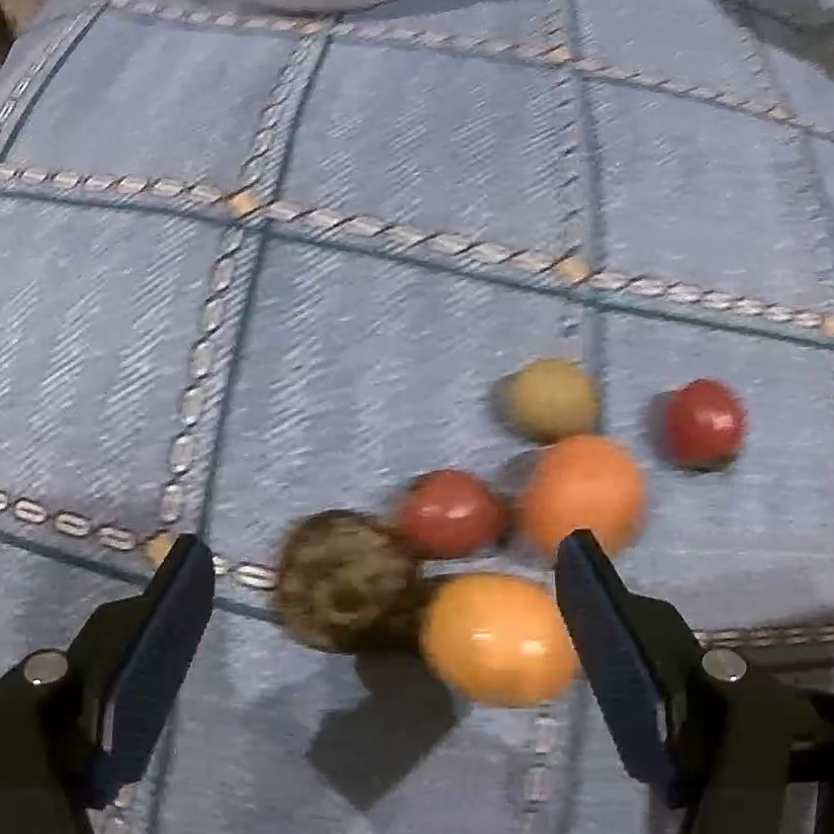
[request] What's the distance from my viewpoint to the small red fruit at (452, 513)? [inches] Digits only.
[reply] 6.8
[request] distance camera the yellow-green fruit at (550, 398)
[inches] Digits only.
[reply] 7.4
[request] Planning a pinch grasp: is the small red fruit at (452, 513) narrower than the 0.58 inches finger gap? (yes/no)
[reply] no
[request] Now find how far the yellow-orange fruit at (497, 639) is from the yellow-green fruit at (550, 398). [inches] Digits only.
[reply] 3.0
